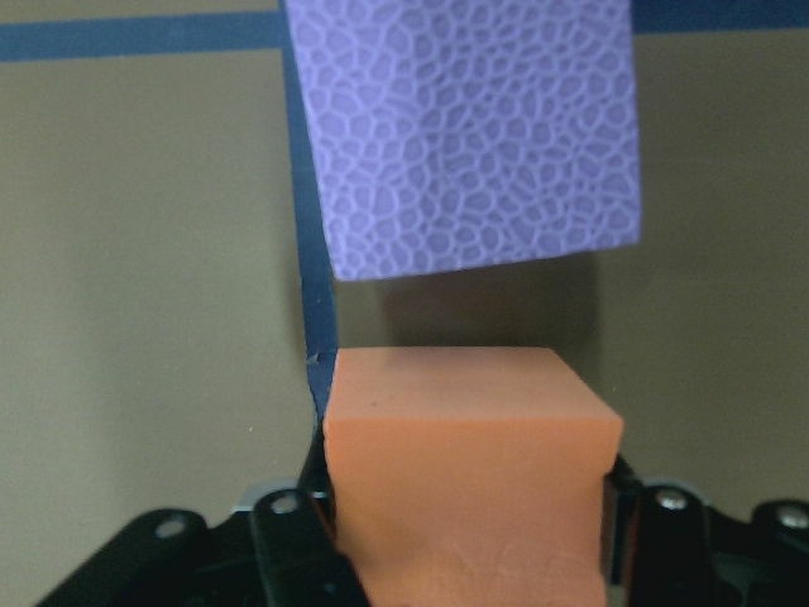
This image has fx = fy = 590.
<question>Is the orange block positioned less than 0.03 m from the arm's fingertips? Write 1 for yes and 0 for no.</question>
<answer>0</answer>
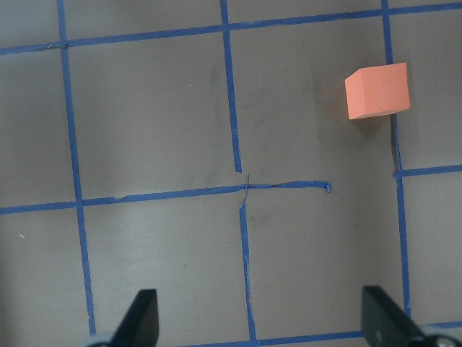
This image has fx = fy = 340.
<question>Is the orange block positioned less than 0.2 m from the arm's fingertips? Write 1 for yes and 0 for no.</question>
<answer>0</answer>
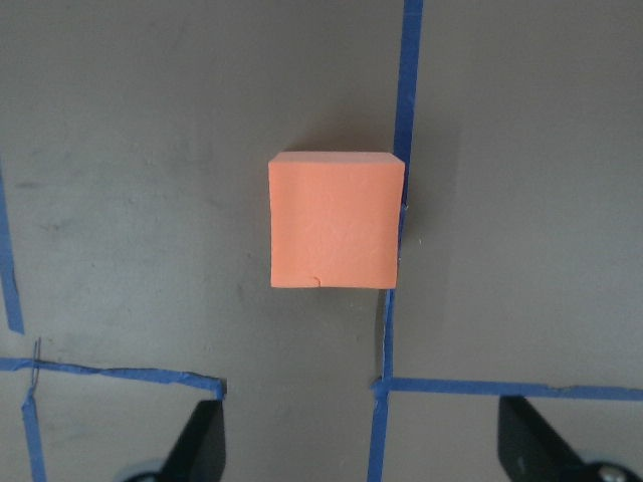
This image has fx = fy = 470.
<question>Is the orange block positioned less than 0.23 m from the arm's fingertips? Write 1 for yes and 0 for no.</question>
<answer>1</answer>
